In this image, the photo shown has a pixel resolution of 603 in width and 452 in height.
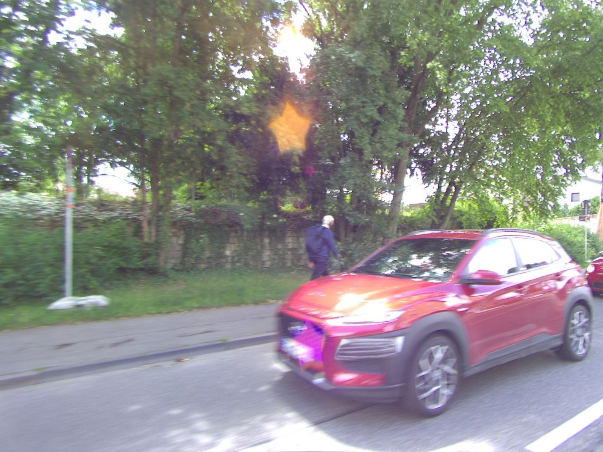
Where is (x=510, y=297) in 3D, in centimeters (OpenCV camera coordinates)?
(210, 69, 366)

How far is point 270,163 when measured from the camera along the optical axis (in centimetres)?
1098

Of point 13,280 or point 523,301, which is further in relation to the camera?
point 13,280

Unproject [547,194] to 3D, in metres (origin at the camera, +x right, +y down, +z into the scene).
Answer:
(10.35, -1.26, 15.24)

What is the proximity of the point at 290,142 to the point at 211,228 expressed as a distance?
385cm

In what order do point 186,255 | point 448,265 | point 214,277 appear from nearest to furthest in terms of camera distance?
point 448,265 < point 214,277 < point 186,255

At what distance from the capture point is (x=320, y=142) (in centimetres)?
1010

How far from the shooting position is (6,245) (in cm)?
645

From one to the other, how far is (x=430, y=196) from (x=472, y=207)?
10.1ft

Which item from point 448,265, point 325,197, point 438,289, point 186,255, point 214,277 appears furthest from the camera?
point 186,255

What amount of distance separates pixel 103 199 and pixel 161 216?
2.09m

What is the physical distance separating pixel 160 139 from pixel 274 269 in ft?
15.5

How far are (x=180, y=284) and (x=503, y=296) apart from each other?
6.50m

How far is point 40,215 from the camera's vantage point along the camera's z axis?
8.75m

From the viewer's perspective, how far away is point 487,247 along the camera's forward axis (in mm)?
4070

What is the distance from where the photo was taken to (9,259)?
6452 millimetres

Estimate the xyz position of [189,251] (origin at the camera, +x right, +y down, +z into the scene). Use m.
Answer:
(-3.21, 0.71, 10.77)

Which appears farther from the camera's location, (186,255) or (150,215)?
(186,255)

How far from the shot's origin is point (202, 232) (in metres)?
10.1

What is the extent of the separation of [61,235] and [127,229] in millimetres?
1984

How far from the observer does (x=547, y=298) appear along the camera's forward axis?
13.4 feet

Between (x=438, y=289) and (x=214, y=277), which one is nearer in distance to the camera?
(x=438, y=289)

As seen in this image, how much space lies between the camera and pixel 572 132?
12724 mm
